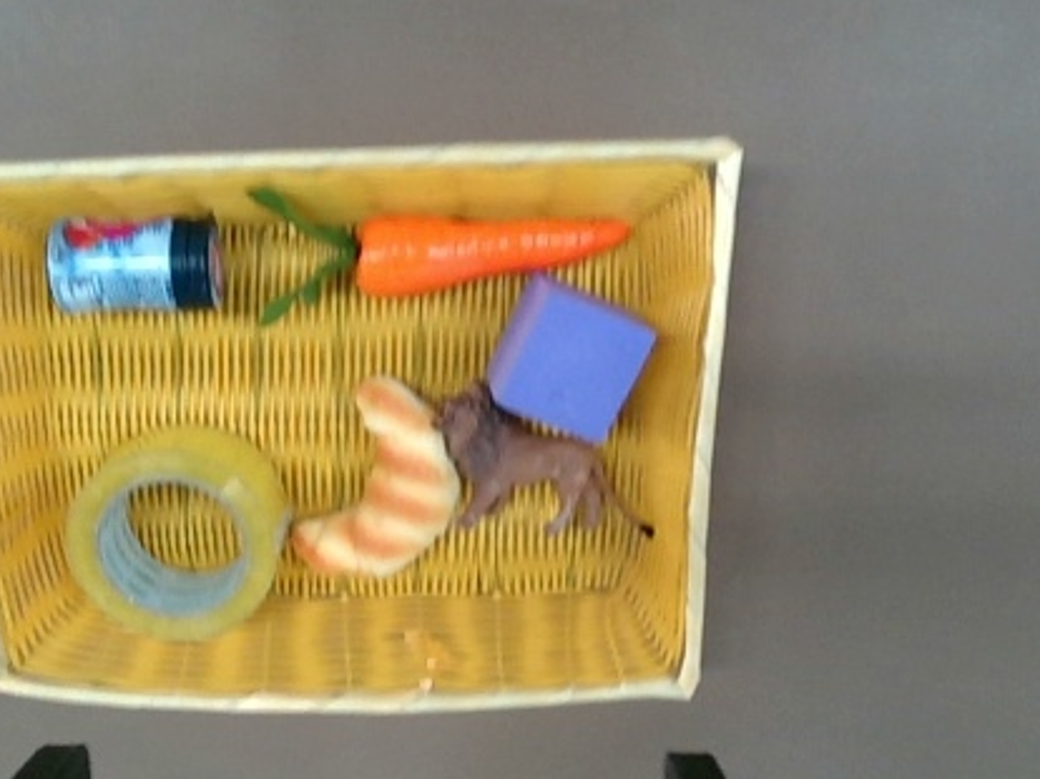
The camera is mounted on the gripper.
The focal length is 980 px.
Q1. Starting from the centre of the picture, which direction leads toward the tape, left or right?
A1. Left.

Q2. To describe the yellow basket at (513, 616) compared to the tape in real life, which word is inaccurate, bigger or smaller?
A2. Smaller.

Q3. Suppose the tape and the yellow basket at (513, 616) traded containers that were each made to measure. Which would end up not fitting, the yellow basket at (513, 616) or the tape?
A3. The yellow basket.

